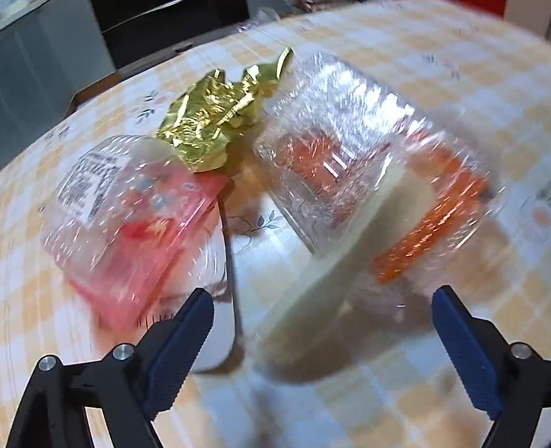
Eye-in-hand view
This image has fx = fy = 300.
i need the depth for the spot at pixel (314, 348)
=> 15.1 cm
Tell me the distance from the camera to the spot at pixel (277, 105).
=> 20.5 cm
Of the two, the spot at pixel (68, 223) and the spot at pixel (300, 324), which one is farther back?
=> the spot at pixel (68, 223)
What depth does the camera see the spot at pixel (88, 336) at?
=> 17.4 cm
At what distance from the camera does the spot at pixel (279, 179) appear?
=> 19.1 cm
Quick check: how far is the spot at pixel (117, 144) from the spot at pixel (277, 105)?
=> 12.1 cm
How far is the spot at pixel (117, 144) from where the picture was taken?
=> 19.2 cm
